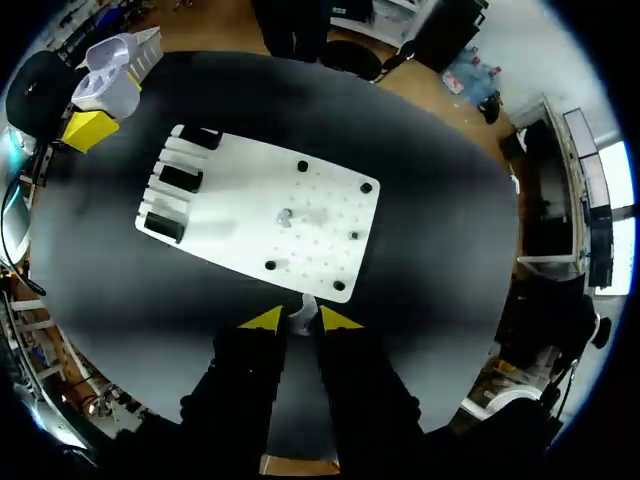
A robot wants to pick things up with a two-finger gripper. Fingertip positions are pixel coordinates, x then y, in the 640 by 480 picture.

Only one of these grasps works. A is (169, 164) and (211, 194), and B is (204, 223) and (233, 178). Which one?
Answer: A

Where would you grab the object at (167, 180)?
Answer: [[180, 198], [193, 166]]

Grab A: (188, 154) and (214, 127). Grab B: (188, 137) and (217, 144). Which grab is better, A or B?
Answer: A

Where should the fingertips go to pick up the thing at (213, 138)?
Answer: [[195, 155], [209, 126]]

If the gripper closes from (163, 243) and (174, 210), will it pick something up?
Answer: Yes

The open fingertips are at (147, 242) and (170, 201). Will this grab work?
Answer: Yes

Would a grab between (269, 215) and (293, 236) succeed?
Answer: Yes

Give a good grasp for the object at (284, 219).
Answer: [[268, 217], [301, 221]]

